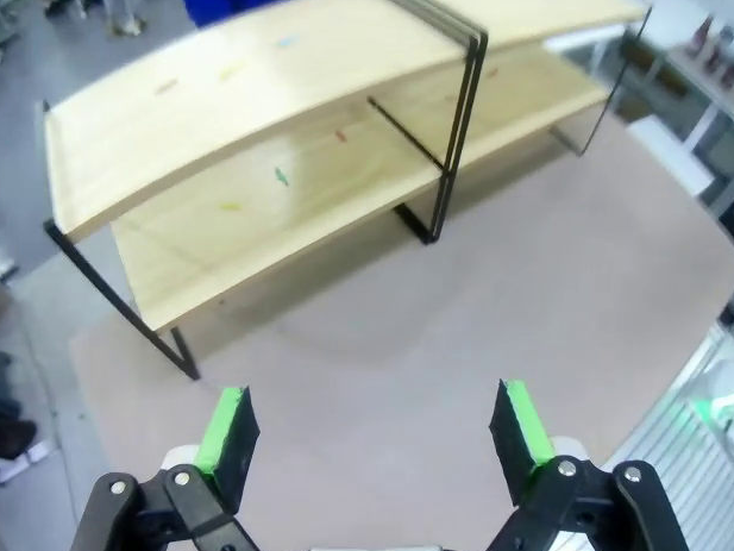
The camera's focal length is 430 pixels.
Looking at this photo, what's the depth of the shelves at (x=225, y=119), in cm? 32.0
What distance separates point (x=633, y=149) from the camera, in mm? 813
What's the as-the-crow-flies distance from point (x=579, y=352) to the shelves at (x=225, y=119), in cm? 57.3
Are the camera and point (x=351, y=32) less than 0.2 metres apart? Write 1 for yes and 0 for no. 0
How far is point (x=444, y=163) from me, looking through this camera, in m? 0.547
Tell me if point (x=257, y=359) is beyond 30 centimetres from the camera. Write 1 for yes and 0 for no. 1
